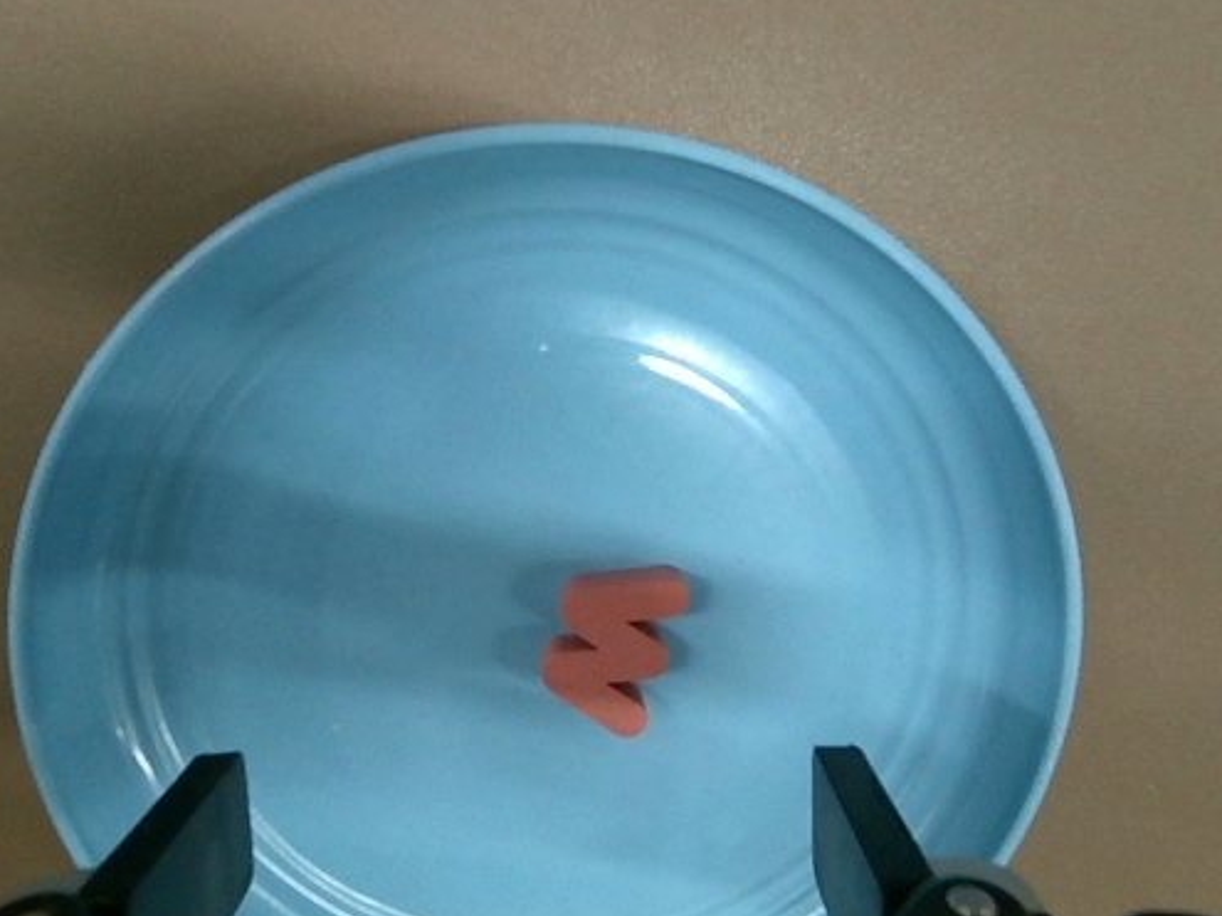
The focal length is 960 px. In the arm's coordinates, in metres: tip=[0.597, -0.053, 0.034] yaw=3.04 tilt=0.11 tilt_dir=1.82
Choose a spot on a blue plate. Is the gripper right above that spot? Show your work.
Blue plate: pixel (482, 366)
Going straight down, the gripper lands at: (534, 671)
Offset right in the image ≈ -0.008 m
Offset up in the image ≈ 0.063 m
Image right, in the arm's axes = (cos(yaw), sin(yaw)) = (cos(3.04), sin(3.04)) = (-0.995, 0.101)
Image up, in the arm's axes = (-sin(yaw), cos(yaw)) = (-0.101, -0.995)
Move = offset right * image right + offset up * image up = -0.008 * (-0.995, 0.101) + 0.063 * (-0.101, -0.995) = (0.002, -0.063) m
Goal = tip + move = (0.597, -0.053) + (0.002, -0.063) = (0.599, -0.116) m
Length of the move = sqrt(0.002^2 + (-0.063)^2) = 0.063 m
Lined up (within 0.02 m)? 0.063 >= 0.02, so no
